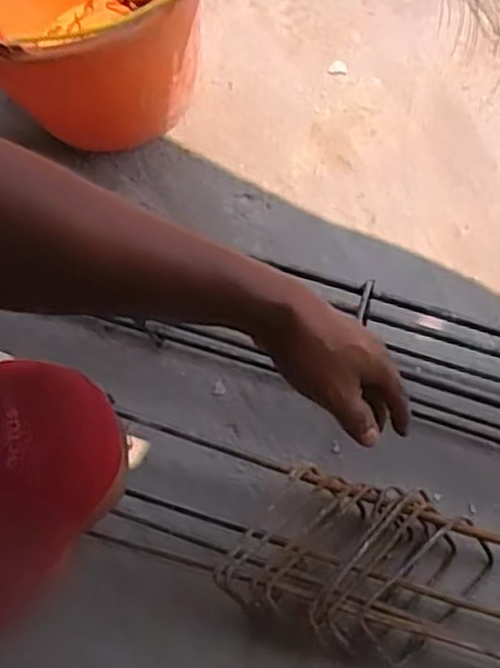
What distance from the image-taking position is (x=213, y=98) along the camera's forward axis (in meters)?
1.029

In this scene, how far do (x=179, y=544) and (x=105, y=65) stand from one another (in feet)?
1.749

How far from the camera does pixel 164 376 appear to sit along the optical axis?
88.3 cm

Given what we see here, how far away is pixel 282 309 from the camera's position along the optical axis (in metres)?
0.483

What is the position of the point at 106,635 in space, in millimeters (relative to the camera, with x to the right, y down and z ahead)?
(-152, 325, 785)

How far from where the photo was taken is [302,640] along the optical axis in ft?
2.472

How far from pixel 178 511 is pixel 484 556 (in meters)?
0.325

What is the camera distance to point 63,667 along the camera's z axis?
0.777m

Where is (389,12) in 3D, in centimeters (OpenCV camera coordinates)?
(18.6, -40.9, 104.3)

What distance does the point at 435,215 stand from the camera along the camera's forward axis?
2.986 feet

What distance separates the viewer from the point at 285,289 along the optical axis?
0.484 metres

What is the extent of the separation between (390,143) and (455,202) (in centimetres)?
11.7

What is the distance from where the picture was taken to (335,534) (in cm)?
78.3

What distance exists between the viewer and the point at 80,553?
79.2 centimetres

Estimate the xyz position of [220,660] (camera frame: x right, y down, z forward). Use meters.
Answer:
(-0.031, 0.348, 0.768)
